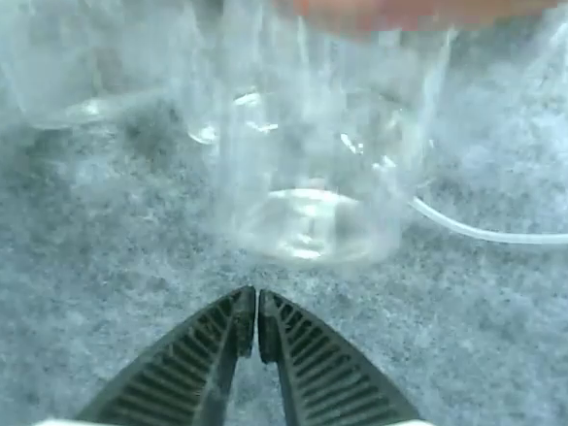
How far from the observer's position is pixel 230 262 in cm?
13.7

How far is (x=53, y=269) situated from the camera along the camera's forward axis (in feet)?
0.44

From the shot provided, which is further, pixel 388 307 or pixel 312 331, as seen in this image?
pixel 388 307

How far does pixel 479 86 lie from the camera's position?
14.8 centimetres

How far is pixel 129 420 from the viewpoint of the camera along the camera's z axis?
0.08 metres

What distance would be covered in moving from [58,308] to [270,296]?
65 millimetres

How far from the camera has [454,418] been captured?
0.13 metres

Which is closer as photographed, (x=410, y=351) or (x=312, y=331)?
(x=312, y=331)

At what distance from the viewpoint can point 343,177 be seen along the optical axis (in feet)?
0.47

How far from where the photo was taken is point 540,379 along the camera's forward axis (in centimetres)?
13.5

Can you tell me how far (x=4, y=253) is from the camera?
0.13 m

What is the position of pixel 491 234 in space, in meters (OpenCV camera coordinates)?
(0.067, 0.007, 0.141)

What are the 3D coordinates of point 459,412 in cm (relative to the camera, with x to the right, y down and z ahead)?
(5.3, 6.1, 13.2)

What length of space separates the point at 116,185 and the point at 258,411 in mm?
82

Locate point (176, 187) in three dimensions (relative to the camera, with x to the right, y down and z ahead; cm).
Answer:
(-3.4, -0.8, 13.9)

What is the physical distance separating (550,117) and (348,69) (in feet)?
0.23

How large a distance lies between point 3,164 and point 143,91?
49 mm

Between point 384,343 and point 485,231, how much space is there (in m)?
0.05

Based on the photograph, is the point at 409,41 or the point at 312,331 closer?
the point at 312,331

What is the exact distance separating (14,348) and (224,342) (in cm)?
7.2

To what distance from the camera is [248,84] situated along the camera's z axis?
145 mm
